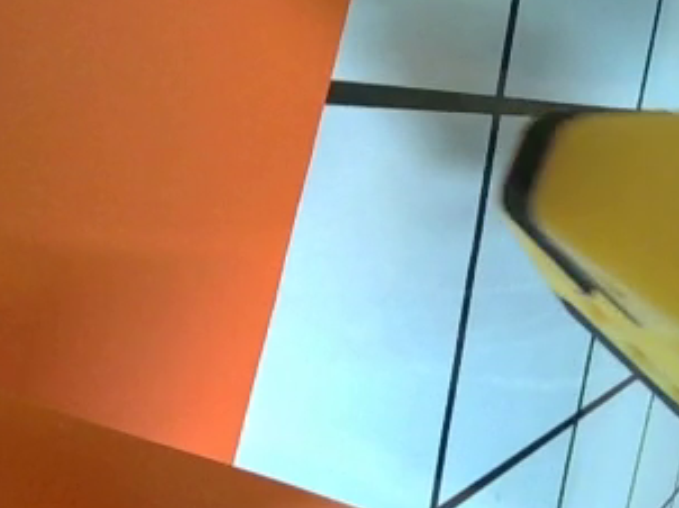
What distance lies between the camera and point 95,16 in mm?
104

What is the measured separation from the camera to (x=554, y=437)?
281 mm

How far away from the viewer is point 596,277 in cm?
11.7

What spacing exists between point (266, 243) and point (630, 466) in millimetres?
291

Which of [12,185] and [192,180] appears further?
[192,180]

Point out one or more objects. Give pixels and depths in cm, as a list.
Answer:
- paper (5,46): 9.6 cm

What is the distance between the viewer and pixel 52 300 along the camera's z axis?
10.8 cm

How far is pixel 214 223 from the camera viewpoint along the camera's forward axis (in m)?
0.129

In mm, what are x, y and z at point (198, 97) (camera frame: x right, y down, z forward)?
(-19, -21, 121)

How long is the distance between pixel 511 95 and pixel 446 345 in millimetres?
58

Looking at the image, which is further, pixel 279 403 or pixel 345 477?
pixel 345 477

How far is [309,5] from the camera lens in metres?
0.136

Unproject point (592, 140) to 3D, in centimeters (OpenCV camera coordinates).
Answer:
(3.3, -1.5, 11.6)

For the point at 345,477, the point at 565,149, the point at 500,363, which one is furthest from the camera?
the point at 500,363

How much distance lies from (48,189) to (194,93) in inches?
1.01

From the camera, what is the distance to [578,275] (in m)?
0.129

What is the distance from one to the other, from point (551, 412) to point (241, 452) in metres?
0.152

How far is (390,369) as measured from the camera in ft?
0.597
